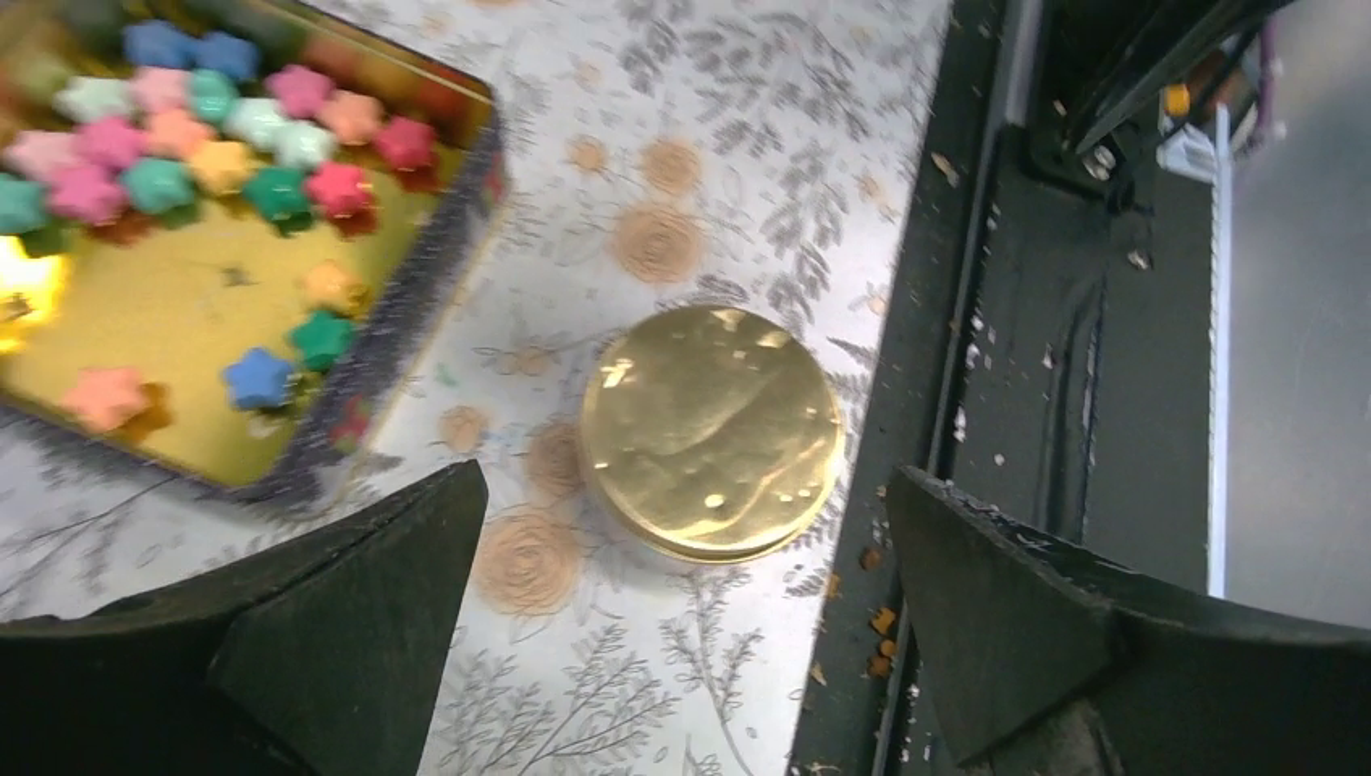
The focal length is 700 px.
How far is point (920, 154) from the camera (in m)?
0.35
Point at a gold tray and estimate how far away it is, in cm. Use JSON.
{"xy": [159, 303], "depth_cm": 26.6}
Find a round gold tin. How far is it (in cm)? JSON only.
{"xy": [712, 416], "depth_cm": 22.0}
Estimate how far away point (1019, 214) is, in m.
0.34
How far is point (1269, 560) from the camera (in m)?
0.30
